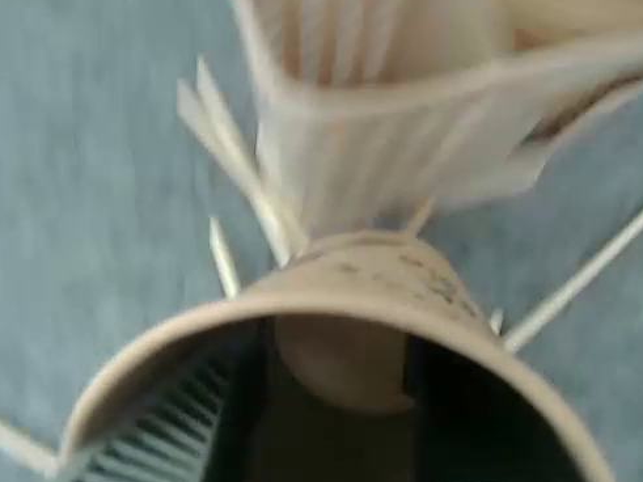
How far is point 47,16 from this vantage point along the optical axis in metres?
0.268

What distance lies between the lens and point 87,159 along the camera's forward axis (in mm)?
261

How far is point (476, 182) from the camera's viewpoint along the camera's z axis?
0.875 feet

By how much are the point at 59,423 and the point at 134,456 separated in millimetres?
188

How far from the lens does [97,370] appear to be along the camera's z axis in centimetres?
25.4

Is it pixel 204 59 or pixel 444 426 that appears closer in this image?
pixel 444 426

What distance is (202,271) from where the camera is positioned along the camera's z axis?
25.9 centimetres

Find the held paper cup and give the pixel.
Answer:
(363, 279)

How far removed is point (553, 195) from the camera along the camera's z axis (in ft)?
0.882

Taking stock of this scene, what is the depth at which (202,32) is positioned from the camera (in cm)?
27.5

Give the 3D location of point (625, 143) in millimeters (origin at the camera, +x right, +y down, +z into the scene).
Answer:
(137, -44, 274)

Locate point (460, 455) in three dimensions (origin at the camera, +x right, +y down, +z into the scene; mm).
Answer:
(21, 32, 90)

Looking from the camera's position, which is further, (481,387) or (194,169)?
(194,169)

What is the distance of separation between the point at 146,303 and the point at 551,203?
0.605 feet

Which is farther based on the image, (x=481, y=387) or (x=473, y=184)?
(x=473, y=184)

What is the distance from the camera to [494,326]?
0.263 metres

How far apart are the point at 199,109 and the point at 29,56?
77 millimetres

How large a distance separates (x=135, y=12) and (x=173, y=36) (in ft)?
0.066
